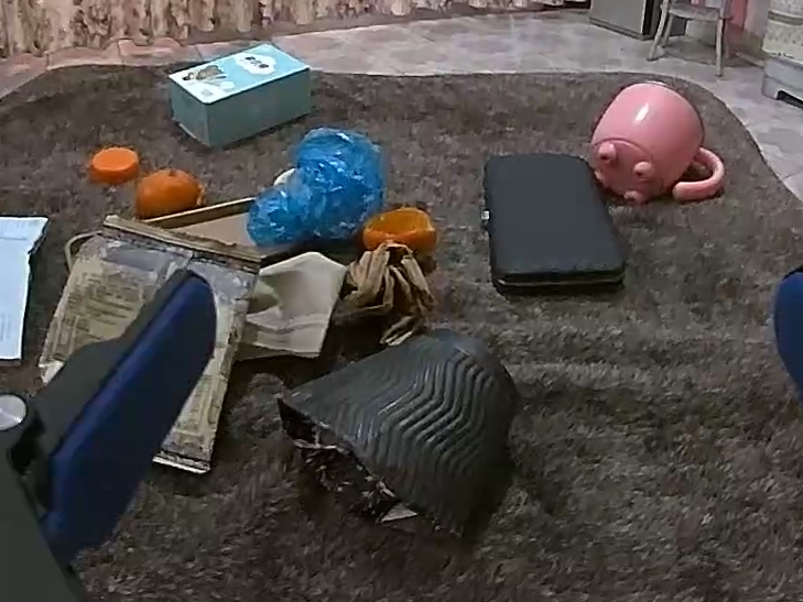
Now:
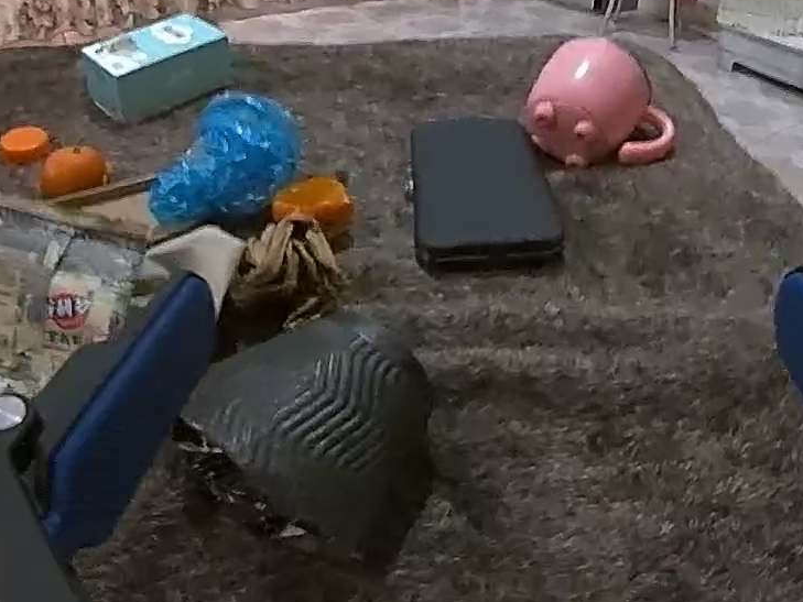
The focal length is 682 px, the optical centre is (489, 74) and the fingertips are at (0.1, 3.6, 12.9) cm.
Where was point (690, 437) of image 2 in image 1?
[730, 443]
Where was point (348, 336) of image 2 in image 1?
[449, 351]
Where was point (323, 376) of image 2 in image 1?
[431, 384]
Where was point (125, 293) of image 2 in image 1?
[241, 310]
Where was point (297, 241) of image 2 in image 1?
[393, 266]
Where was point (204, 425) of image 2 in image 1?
[330, 424]
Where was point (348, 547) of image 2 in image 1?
[450, 526]
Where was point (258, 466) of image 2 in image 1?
[378, 458]
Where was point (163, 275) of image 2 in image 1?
[270, 294]
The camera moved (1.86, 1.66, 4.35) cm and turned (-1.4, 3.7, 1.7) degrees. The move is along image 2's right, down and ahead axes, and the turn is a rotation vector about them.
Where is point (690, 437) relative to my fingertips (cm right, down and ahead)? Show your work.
In image 1: (730, 443)
Lens distortion: too large to triangulate
Depth ≈ 23.7 cm
Right of the camera ≈ 8.0 cm
Down from the camera ≈ 14.6 cm
From the fingertips = (right, down, depth) − fingertips = (8.0, 14.6, 23.7) − (0.1, 3.6, 12.9) = (7.9, 11.0, 10.8) cm
Would closing now pinch that exact spot? no
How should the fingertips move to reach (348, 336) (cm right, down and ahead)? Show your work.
In image 1: (449, 351)
Lens distortion: too large to triangulate
Depth ≈ 21.5 cm
Right of the camera ≈ -4.8 cm
Down from the camera ≈ 8.9 cm
From the fingertips = (right, down, depth) − fingertips = (-4.8, 8.9, 21.5) − (0.1, 3.6, 12.9) = (-4.9, 5.3, 8.6) cm
Would closing now pinch that exact spot? no
